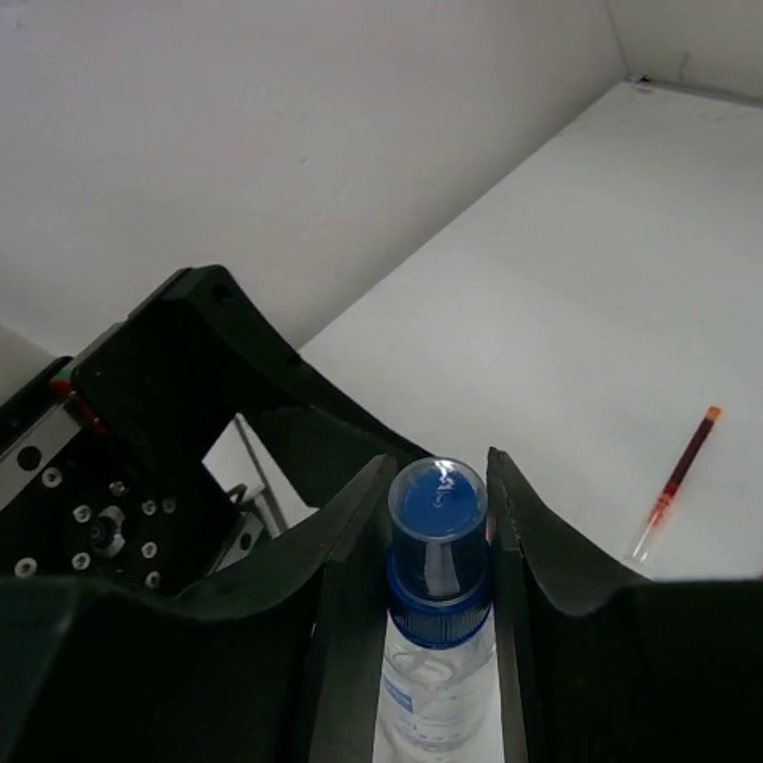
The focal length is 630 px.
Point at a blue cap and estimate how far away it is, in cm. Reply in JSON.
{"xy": [439, 555], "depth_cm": 10.6}
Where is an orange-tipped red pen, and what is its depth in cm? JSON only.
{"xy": [665, 499], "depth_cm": 47.5}
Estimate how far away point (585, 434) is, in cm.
54.7
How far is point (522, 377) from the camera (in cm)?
62.1
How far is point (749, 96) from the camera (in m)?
0.739
